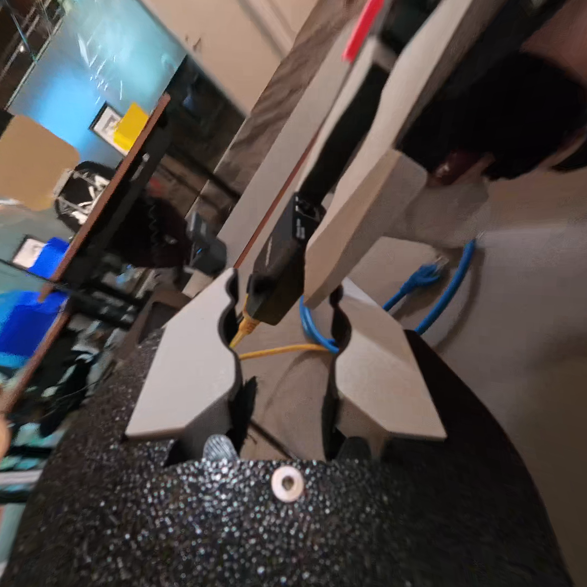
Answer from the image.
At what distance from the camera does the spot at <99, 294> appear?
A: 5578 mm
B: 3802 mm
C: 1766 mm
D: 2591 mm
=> D
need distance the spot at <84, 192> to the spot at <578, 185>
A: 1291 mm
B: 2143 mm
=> B
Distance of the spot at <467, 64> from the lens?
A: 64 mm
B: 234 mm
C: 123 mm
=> A
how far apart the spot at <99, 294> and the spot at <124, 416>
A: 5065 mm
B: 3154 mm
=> B
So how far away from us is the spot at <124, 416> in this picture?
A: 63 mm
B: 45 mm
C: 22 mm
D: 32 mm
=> A
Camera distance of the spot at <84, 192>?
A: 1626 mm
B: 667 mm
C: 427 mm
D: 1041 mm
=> A
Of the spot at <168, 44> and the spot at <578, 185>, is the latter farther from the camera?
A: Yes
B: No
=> B
